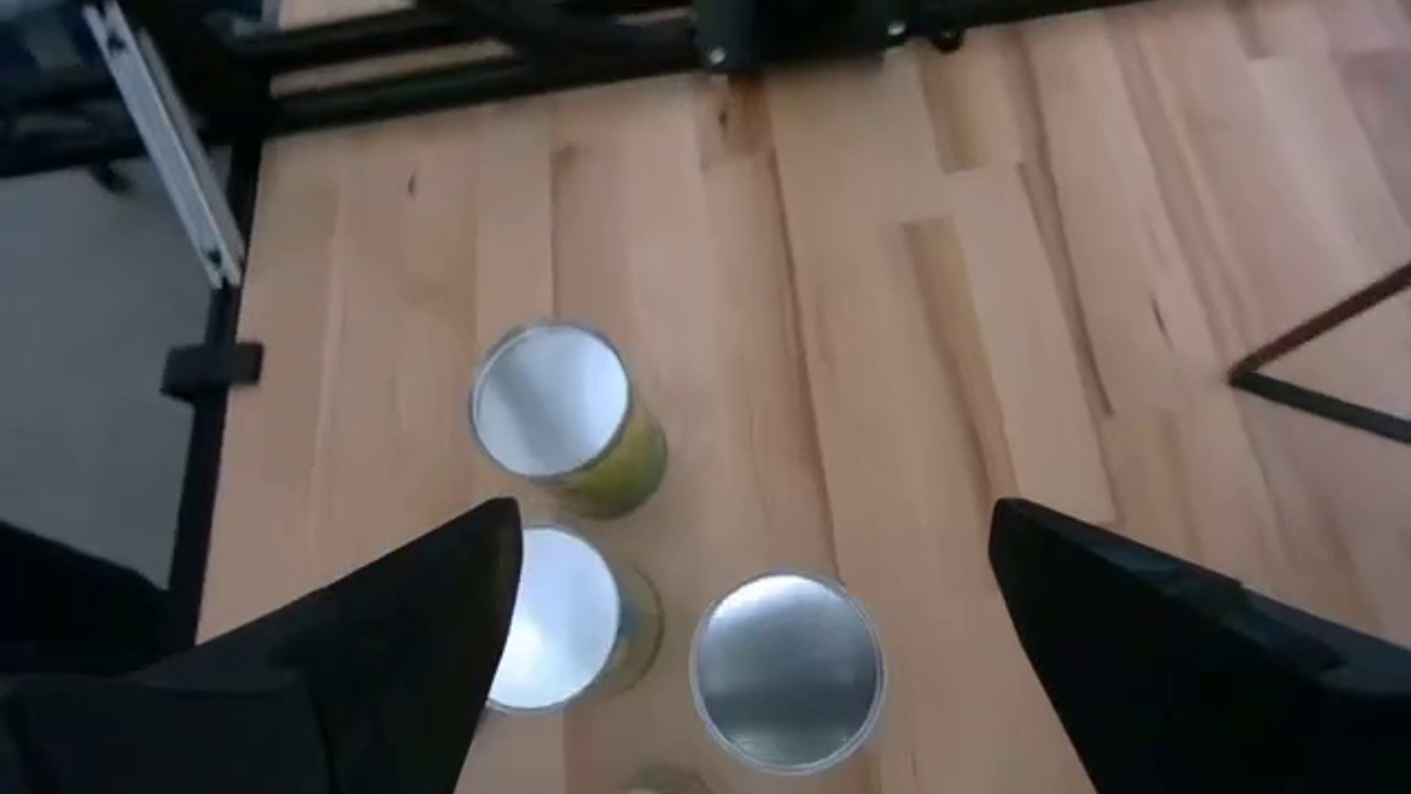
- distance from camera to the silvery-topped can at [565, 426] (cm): 28.1
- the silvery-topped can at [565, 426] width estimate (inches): 2.3
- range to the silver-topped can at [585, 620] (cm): 25.7
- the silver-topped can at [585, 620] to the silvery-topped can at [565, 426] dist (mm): 74
